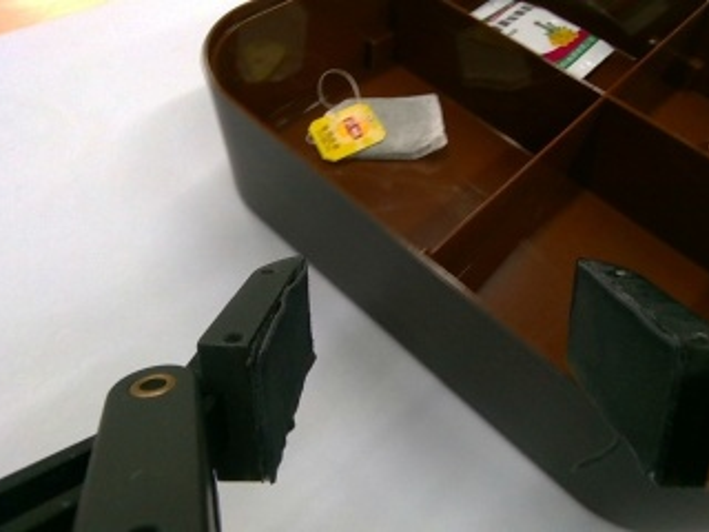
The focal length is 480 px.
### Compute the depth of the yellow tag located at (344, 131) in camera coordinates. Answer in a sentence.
The yellow tag located at (344, 131) appears at a camera distance of 9.1 inches.

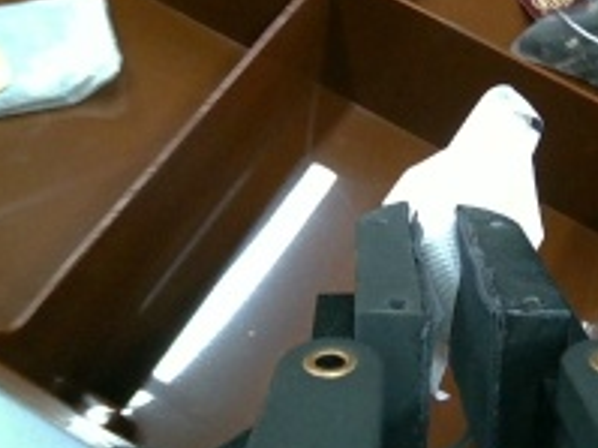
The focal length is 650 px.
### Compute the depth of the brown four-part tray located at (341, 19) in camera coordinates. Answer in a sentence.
The brown four-part tray located at (341, 19) appears at a camera distance of 7.3 inches.

